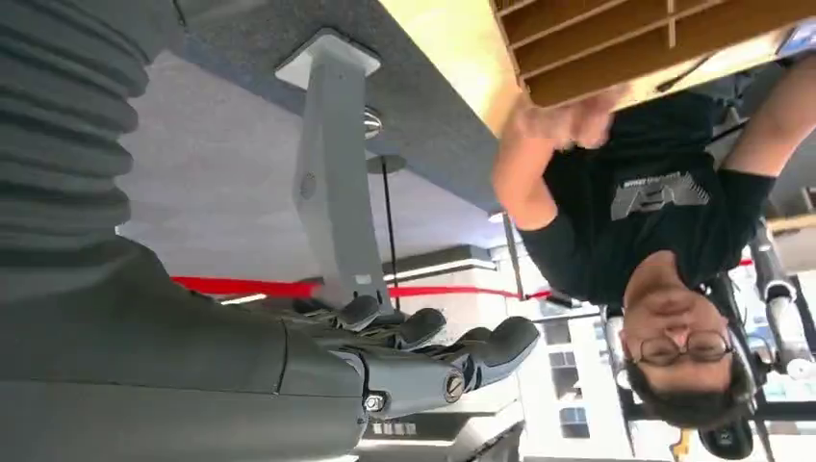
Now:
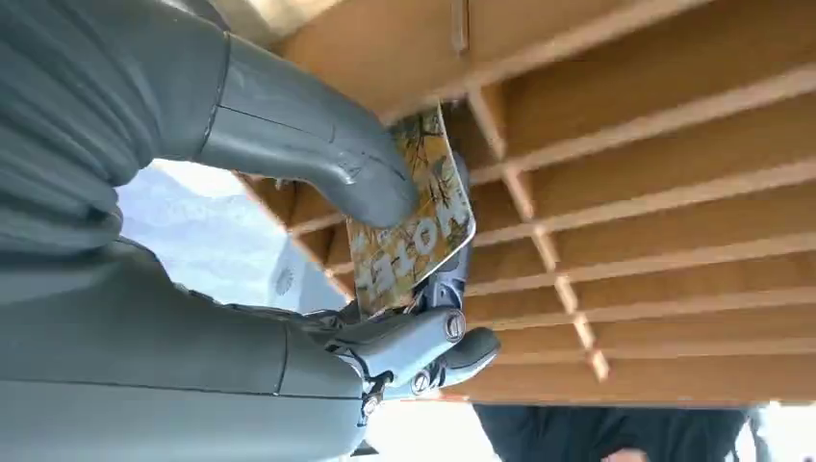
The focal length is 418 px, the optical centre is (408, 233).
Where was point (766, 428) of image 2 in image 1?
[767, 247]
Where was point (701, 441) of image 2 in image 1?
[723, 232]
